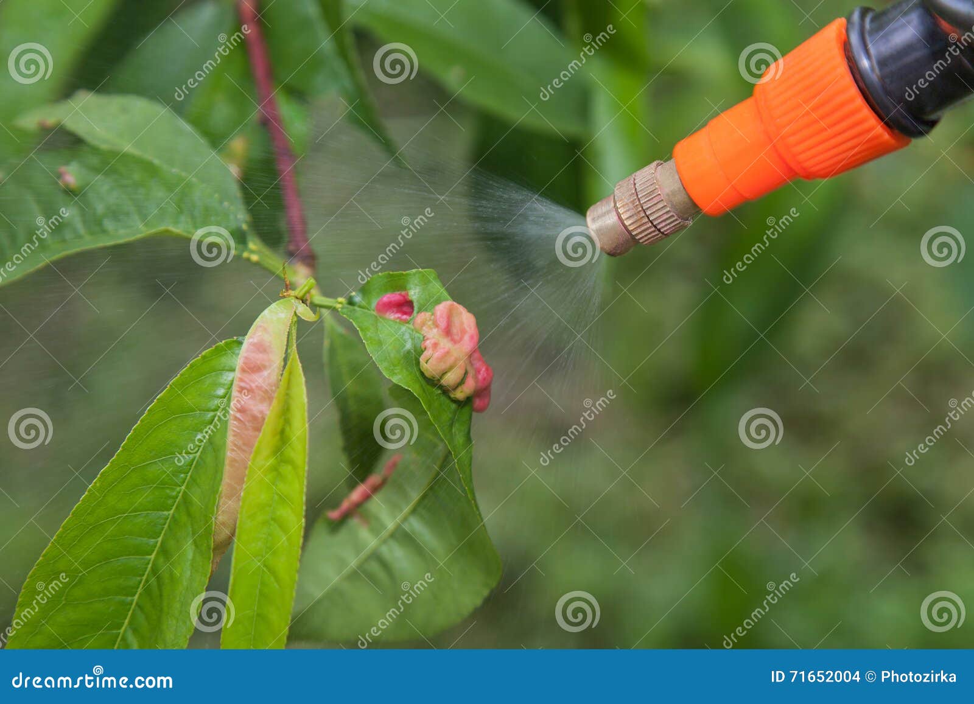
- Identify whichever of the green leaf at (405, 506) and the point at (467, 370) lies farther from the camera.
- The green leaf at (405, 506).
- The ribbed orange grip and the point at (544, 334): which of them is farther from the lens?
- The point at (544, 334).
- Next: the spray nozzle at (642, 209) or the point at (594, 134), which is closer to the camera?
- The spray nozzle at (642, 209).
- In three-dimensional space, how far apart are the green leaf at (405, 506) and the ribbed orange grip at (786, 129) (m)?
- 0.133 m.
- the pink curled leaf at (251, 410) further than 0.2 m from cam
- Yes.
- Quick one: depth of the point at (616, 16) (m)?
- 0.340 m.
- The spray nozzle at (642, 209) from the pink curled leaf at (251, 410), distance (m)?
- 0.096 m.
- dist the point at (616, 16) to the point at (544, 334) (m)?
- 0.096 m.
